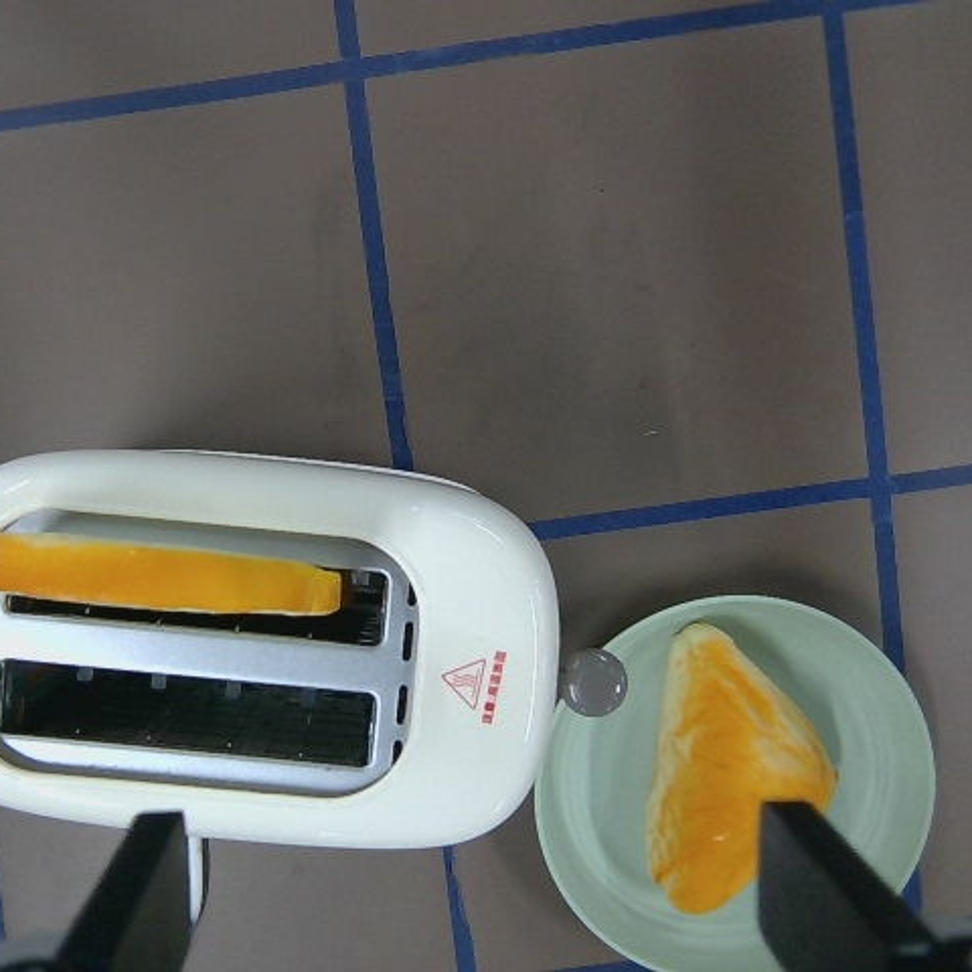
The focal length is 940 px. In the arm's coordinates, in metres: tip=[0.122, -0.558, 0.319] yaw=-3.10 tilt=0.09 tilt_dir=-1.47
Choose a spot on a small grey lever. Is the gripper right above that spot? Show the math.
Small grey lever: at (590, 683)
Going straight down, the gripper lands at: (437, 648)
Error right in the image ≈ 0.054 m
Error up in the image ≈ -0.017 m
Image right, in the arm's axes = (cos(yaw), sin(yaw)) = (cos(-3.10), sin(-3.10)) = (-0.999, -0.042)
Image up, in the arm's axes = (-sin(yaw), cos(yaw)) = (0.042, -0.999)
Move = error right · image right + error up · image up = 0.054 · (-0.999, -0.042) + (-0.017) · (0.042, -0.999) = (-0.055, 0.015) m
Target = tip + move = (0.122, -0.558) + (-0.055, 0.015) = (0.067, -0.543) m
Length of the move = √((-0.055)² + 0.015²) = 0.057 m
Lined up (within 0.02 m)? 0.057 ≥ 0.02, so no
